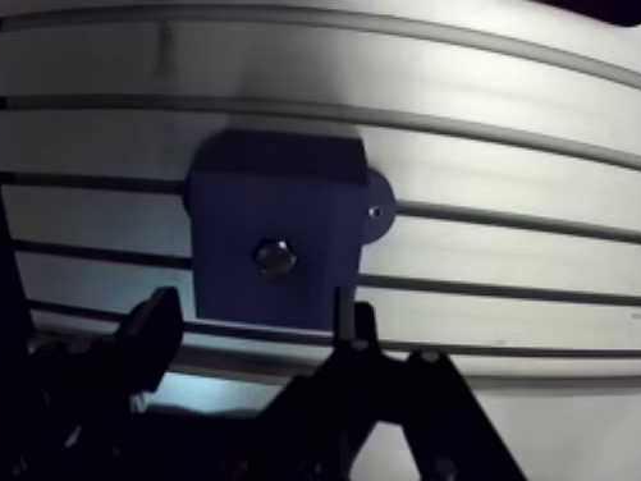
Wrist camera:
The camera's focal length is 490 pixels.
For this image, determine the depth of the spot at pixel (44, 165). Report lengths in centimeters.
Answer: The spot at pixel (44, 165) sits about 26.9 cm away.
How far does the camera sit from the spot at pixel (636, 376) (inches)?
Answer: Around 13.3 in.
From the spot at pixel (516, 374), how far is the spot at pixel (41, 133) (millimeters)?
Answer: Around 364 mm, point to point.
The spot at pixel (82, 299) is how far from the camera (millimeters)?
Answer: 316 mm from the camera.
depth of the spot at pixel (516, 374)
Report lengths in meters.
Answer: Depth: 0.335 m.
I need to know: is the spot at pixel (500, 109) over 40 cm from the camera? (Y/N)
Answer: N
